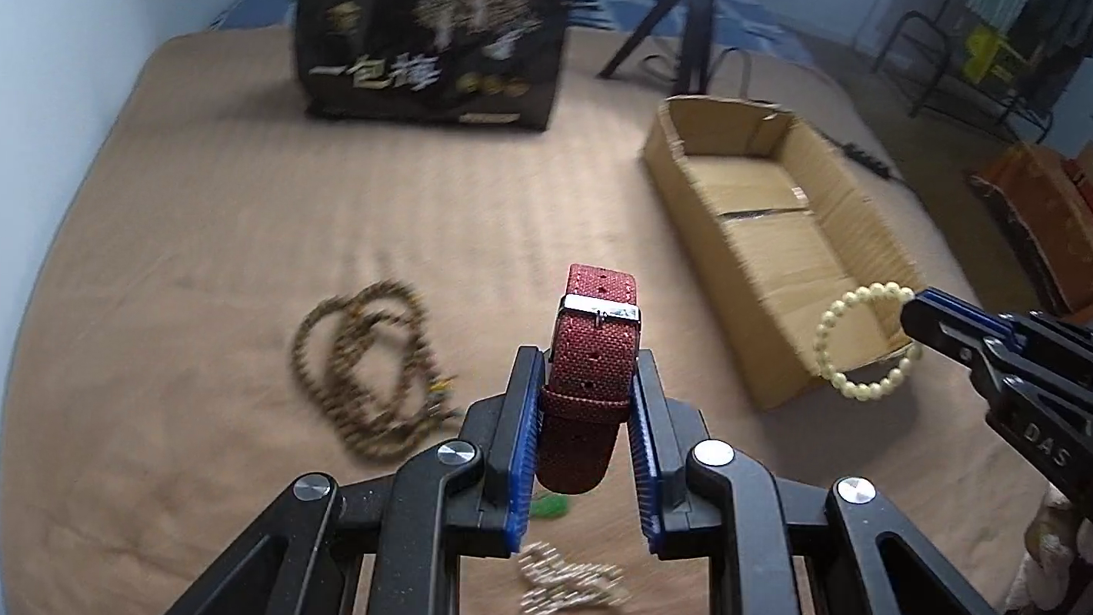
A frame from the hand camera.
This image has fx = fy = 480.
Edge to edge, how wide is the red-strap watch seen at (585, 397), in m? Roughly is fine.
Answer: Around 0.02 meters.
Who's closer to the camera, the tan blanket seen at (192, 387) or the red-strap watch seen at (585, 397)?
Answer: The red-strap watch.
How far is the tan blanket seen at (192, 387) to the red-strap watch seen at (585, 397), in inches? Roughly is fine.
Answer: Around 11 inches.
